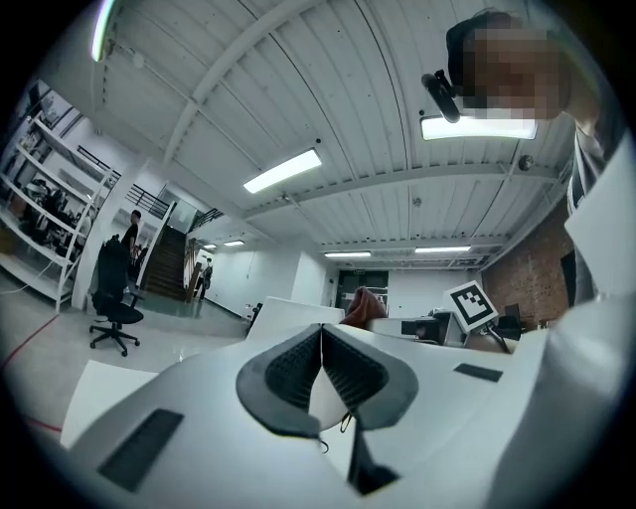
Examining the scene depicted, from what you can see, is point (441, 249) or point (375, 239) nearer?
point (441, 249)

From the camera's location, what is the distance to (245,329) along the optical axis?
3.18 m

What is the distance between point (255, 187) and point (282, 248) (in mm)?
2238

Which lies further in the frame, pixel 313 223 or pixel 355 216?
pixel 313 223

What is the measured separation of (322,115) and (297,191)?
1.32 metres

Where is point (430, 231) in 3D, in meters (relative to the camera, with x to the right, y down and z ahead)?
(2.345, -0.419, 2.700)

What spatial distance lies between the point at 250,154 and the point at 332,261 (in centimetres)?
383.4

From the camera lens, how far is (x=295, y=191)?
245.6 centimetres

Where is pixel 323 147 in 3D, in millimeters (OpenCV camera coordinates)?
(58, -1277, 1630)

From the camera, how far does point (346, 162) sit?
1.78 meters

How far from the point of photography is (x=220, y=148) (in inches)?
67.89

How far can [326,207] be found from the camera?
275.1cm

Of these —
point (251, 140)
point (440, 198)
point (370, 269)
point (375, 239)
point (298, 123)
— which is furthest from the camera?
point (370, 269)

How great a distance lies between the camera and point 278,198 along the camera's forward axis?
220.9 centimetres

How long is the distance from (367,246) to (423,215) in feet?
5.10

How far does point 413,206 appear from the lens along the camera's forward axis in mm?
2232

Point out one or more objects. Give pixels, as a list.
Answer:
- shade (292, 312)

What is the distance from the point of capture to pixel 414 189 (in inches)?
75.54
